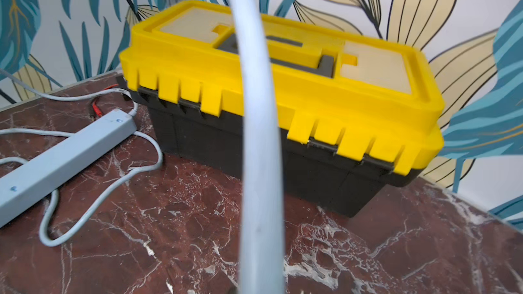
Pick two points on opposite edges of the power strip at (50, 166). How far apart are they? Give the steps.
Physical size ≈ 5.1 cm
Edges: (42, 152), (61, 184)
Apparent size = √((61 - 42)² + (184 - 152)²) = 37 px
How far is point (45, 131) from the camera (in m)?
0.382
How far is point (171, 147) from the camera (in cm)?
35.8
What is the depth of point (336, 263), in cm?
28.6
